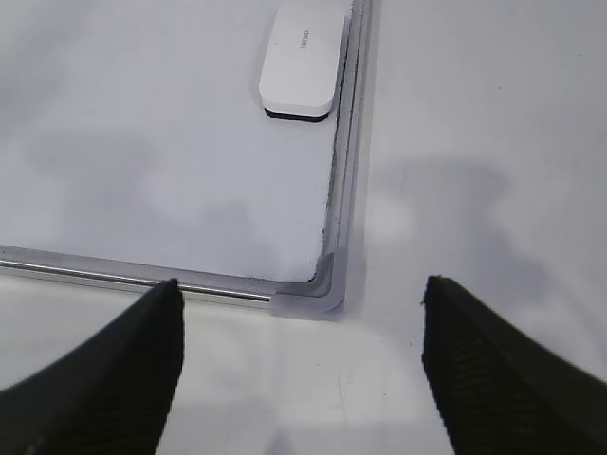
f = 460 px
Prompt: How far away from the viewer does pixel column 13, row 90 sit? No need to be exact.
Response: About 16 in.

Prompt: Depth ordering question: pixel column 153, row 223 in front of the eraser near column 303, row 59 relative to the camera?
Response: Yes.

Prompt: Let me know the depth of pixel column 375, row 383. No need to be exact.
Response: About 11 in.

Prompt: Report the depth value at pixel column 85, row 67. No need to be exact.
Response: About 16 in.

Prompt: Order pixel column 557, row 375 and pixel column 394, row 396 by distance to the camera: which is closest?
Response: Pixel column 557, row 375.

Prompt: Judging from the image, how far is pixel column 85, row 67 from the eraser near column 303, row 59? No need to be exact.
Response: About 8 in.

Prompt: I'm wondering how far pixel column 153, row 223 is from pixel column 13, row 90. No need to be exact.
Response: About 7 in.

